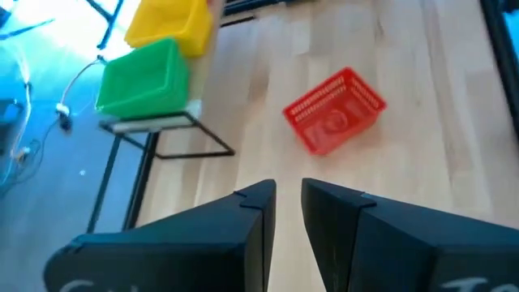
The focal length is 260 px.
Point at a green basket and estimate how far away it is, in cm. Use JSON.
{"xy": [156, 93], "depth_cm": 41.2}
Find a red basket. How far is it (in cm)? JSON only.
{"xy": [337, 109], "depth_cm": 53.4}
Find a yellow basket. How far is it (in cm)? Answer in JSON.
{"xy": [177, 19], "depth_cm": 55.0}
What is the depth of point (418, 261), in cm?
4.4
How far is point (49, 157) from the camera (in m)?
2.317
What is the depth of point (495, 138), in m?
0.424
